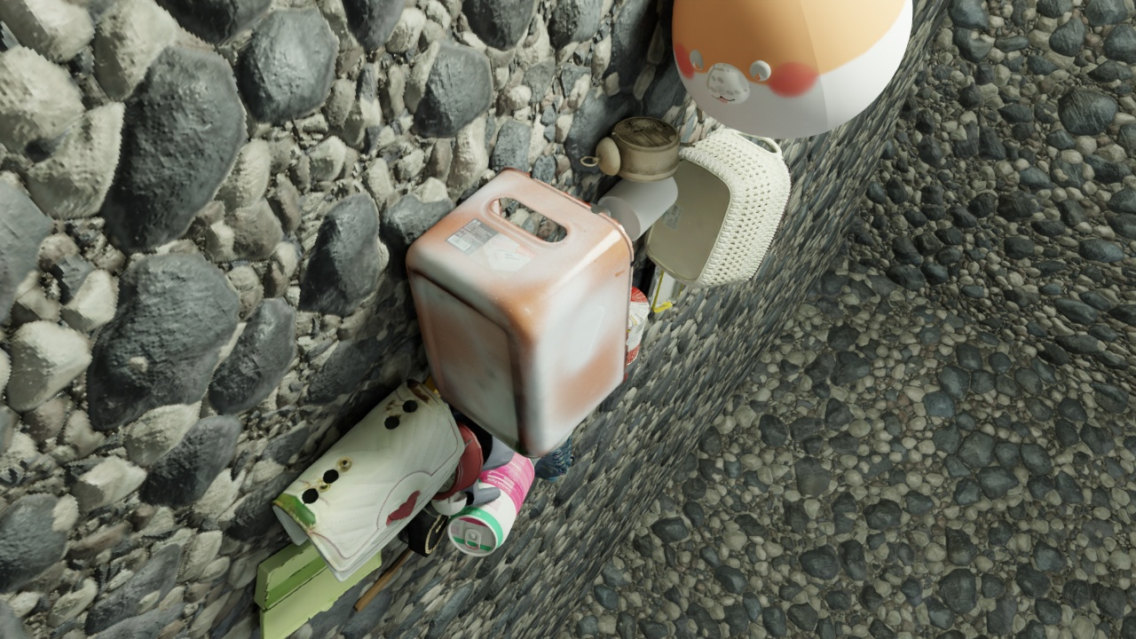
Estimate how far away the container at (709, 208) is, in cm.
128.3
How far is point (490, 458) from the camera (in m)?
1.054
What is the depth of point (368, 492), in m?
0.837
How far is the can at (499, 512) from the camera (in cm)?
119.6
